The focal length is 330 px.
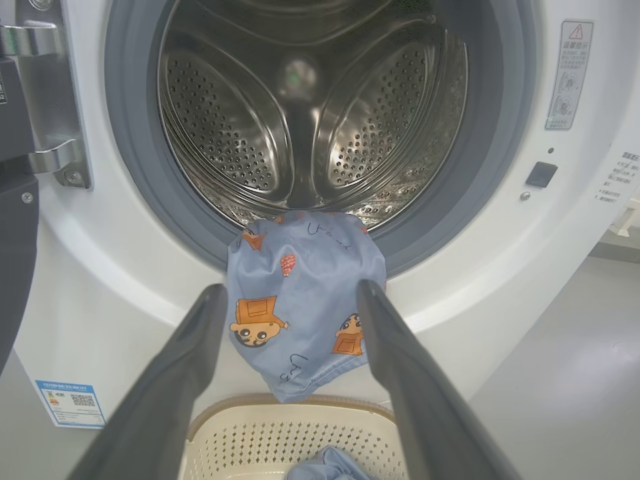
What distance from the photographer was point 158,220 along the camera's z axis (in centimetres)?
28.4

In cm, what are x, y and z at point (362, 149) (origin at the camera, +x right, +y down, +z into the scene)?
(7.9, -17.6, 65.2)

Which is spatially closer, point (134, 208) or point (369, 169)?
point (134, 208)

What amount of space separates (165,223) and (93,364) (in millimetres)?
202

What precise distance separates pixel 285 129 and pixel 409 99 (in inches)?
9.15

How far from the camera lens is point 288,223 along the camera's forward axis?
13.90 inches

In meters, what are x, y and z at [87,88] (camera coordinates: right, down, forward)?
(-0.166, -0.108, 0.223)

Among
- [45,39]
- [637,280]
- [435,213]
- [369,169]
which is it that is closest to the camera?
[45,39]

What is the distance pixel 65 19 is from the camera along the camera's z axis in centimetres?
19.9

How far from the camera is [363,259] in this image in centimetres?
33.0

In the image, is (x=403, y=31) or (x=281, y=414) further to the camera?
(x=403, y=31)

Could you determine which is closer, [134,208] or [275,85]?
[134,208]

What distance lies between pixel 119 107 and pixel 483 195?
31.3cm

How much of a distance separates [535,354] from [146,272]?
87.2cm

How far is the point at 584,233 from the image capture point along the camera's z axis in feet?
1.09

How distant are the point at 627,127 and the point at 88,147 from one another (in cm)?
43.3

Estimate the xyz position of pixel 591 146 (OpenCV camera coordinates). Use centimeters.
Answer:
(23.4, -8.1, 29.4)

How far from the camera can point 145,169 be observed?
0.26 meters

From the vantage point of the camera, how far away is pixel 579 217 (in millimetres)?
321

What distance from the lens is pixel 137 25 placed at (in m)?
0.21

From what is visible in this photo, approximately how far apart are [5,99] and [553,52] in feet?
1.22

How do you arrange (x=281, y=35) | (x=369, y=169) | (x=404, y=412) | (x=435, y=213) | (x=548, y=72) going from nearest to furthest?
1. (x=404, y=412)
2. (x=548, y=72)
3. (x=435, y=213)
4. (x=281, y=35)
5. (x=369, y=169)

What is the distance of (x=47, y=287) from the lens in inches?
11.04
